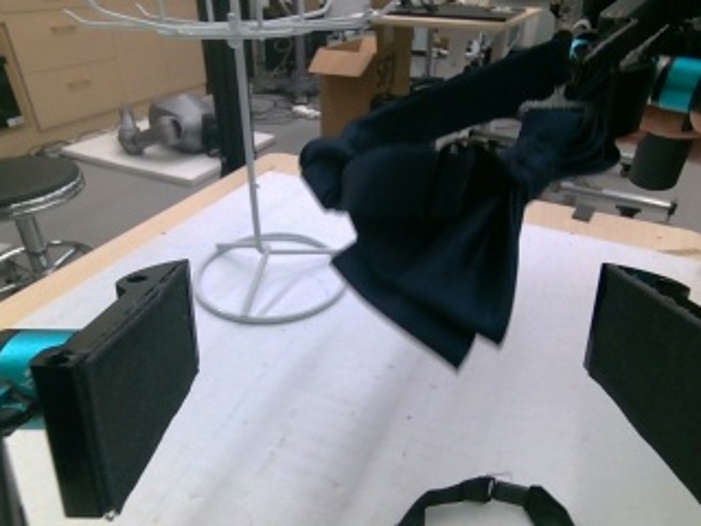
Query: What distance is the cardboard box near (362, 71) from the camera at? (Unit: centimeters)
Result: 208
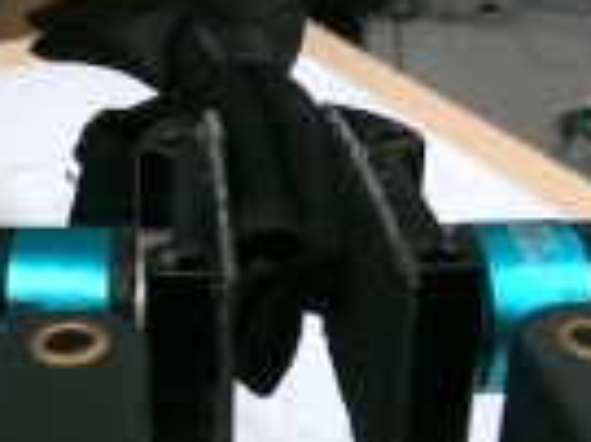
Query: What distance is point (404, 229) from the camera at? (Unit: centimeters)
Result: 9
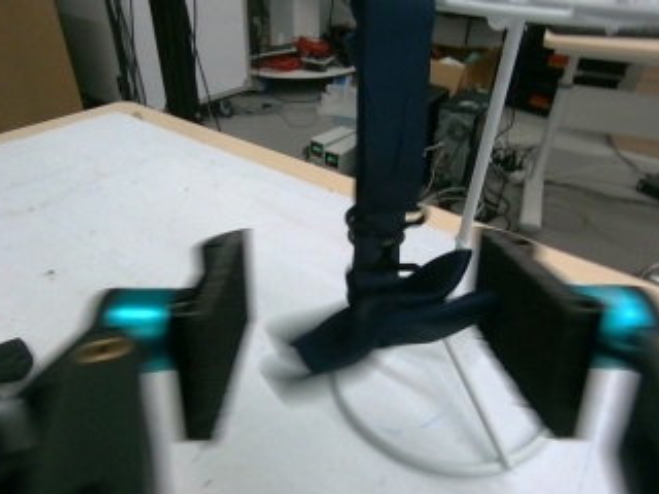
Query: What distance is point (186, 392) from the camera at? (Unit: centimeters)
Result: 8
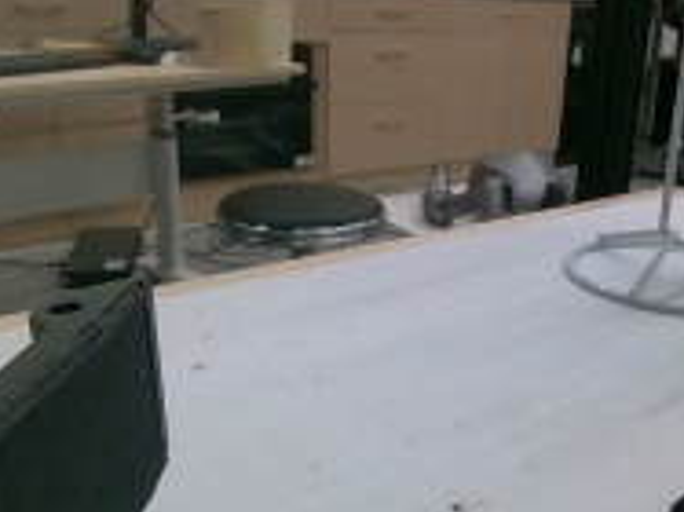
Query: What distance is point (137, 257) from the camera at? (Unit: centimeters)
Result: 230
